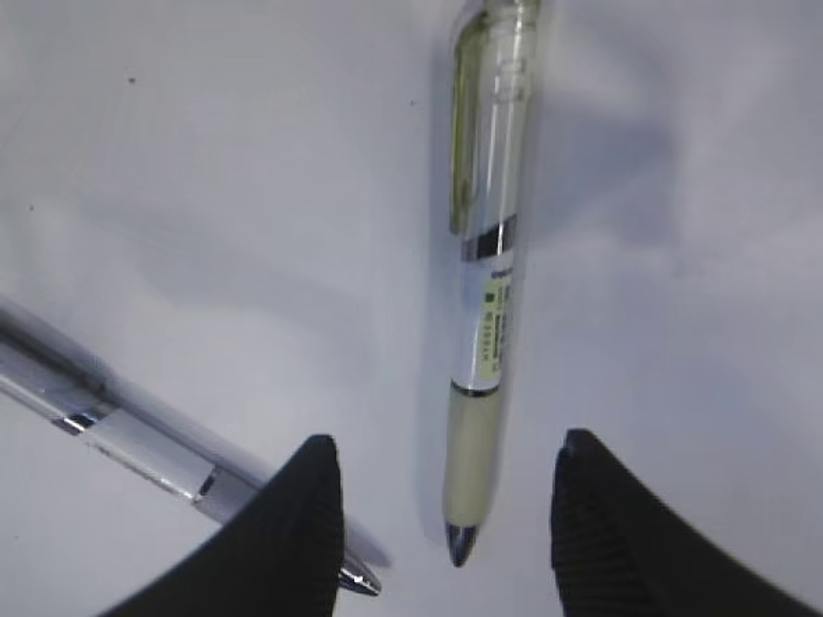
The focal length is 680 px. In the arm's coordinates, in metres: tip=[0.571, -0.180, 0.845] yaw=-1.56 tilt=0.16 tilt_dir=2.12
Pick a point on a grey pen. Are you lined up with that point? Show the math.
Grey pen: at (42, 384)
Going straight down, the gripper lands at: (463, 336)
Offset right in the image ≈ -0.106 m
Offset up in the image ≈ -0.023 m
Image right, in the arm's axes = (cos(yaw), sin(yaw)) = (cos(-1.56), sin(-1.56)) = (0.011, -1.000)
Image up, in the arm's axes = (-sin(yaw), cos(yaw)) = (1.000, 0.011)
Move = offset right × image right + offset up × image up = -0.106 × (0.011, -1.000) + (-0.023) × (1.000, 0.011) = (-0.024, 0.106) m
Target = tip + move = (0.571, -0.180) + (-0.024, 0.106) = (0.547, -0.074) m
Length of the move = √((-0.024)² + 0.106²) = 0.109 m
Lined up (within 0.02 m)? 0.109 ≥ 0.02, so no
